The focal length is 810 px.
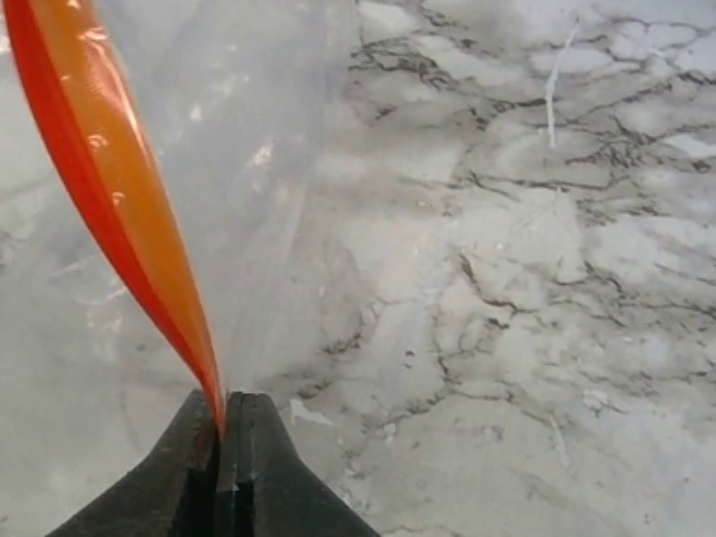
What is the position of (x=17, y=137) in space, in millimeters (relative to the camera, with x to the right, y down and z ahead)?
(-151, -59, 347)

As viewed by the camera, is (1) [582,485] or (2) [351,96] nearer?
(1) [582,485]

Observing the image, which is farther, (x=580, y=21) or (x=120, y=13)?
(x=120, y=13)

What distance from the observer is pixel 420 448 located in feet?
0.902

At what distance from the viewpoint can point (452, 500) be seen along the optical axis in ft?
0.884

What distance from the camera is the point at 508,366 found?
26.9 centimetres

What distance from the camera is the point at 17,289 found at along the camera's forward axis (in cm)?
33.8

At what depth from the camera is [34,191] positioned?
34.0 cm

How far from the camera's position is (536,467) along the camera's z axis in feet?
0.861

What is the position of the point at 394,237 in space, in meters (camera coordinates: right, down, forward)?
(0.012, -0.010, 0.287)

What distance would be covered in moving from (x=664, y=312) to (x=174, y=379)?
0.574 feet

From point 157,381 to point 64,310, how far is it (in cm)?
5.6

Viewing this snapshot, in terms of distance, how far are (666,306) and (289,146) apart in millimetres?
141

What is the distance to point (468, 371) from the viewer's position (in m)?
0.273

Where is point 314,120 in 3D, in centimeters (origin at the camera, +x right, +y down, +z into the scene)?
(-1.7, -5.5, 30.4)

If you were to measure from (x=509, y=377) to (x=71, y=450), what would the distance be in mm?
180

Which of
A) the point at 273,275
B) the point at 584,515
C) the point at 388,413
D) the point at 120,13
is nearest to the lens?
the point at 584,515

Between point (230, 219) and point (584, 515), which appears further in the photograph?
point (230, 219)

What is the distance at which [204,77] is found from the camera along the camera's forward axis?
0.321 m

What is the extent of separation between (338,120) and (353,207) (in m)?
0.033

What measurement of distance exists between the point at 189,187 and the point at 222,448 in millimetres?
219

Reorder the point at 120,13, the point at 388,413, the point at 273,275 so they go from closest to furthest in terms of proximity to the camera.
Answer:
the point at 388,413
the point at 273,275
the point at 120,13

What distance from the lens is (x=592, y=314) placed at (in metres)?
0.263
